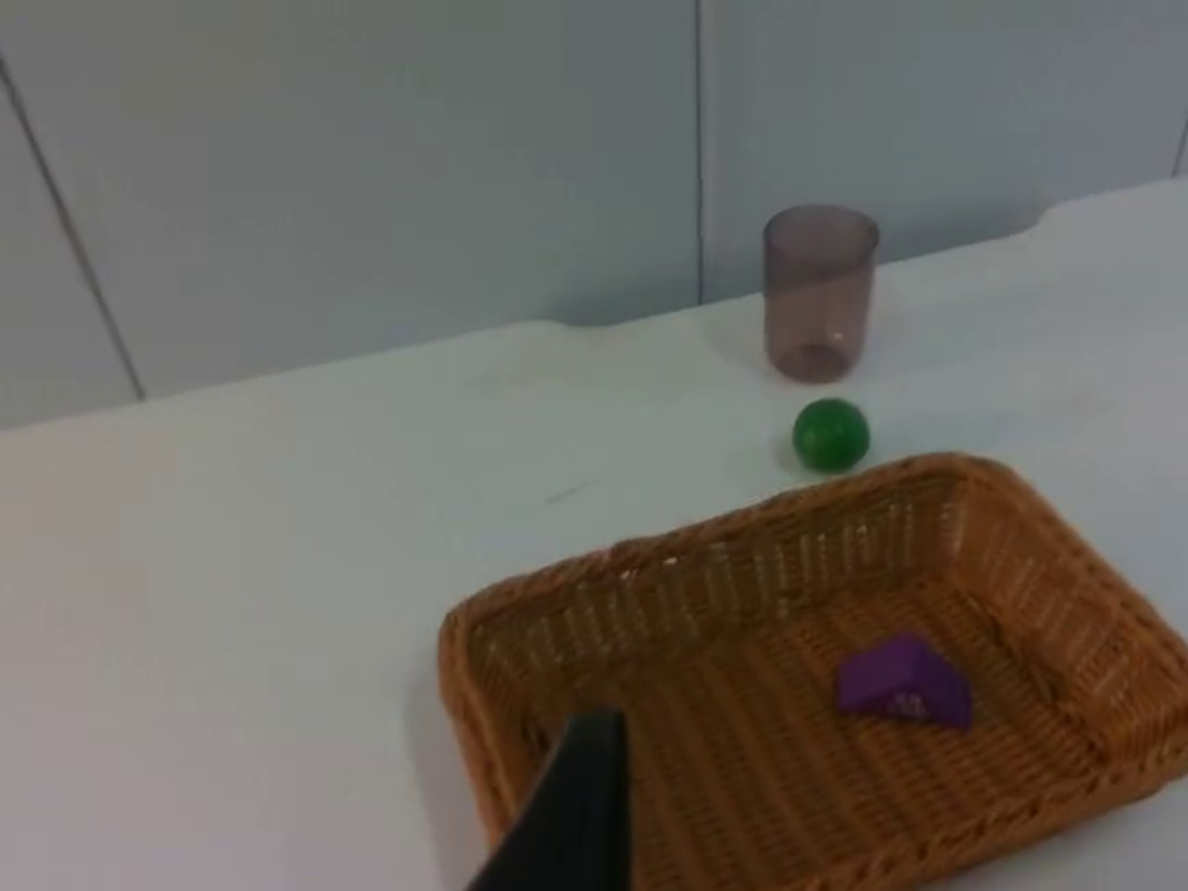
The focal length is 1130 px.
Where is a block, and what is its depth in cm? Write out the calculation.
Location: (904, 682)
Edges: (840, 668), (971, 686)
Size in pixels = sqrt((971 - 840)^2 + (686 - 668)^2) = 132 px
True size: about 6.0 cm
Depth = focal length * true size / size in pixels = 1130 * 6.0 / 132 = 51.4 cm
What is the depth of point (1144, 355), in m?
0.76
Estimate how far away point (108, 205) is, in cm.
70.5
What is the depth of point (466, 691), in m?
0.49
